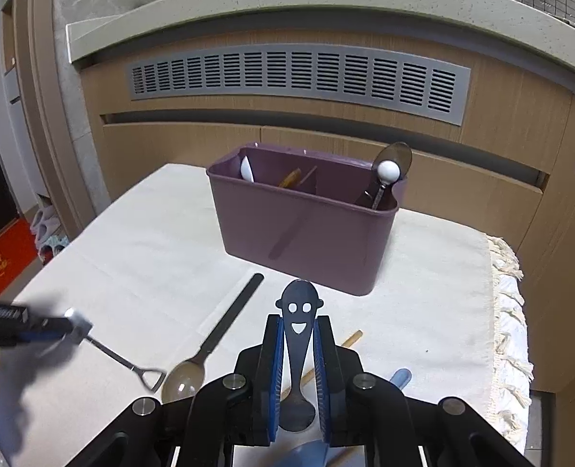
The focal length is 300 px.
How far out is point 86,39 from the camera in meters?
0.422

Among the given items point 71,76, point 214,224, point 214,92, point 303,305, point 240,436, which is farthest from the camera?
point 71,76

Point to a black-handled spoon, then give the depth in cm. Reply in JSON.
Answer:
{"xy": [212, 340], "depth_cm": 25.0}

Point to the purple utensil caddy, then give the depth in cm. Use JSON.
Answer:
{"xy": [304, 229], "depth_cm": 26.8}

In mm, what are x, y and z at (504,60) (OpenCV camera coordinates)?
(261, -218, 241)

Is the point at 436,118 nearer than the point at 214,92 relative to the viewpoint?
Yes

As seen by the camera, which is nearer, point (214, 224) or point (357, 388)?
point (357, 388)

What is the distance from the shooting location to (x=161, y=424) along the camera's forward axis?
0.059 m

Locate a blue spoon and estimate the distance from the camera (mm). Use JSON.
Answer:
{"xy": [299, 464], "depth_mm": 148}

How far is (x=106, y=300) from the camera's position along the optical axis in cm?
28.5

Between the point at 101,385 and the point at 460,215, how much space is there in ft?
1.608

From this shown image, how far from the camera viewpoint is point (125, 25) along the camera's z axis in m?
0.380

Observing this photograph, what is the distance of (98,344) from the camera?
9.38 inches

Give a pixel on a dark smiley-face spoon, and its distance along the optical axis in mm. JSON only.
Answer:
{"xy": [299, 306], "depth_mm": 126}

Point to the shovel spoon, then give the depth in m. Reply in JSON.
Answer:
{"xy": [126, 361], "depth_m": 0.227}

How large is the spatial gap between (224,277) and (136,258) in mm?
128

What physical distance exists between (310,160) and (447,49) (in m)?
0.229

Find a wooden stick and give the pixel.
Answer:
[349, 342]

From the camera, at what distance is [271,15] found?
33.0 cm

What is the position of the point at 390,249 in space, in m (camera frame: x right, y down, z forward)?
(0.126, 0.019, 0.347)

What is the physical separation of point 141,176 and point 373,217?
0.584 meters

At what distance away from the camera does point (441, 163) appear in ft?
1.173

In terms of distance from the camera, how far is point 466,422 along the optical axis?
0.052m
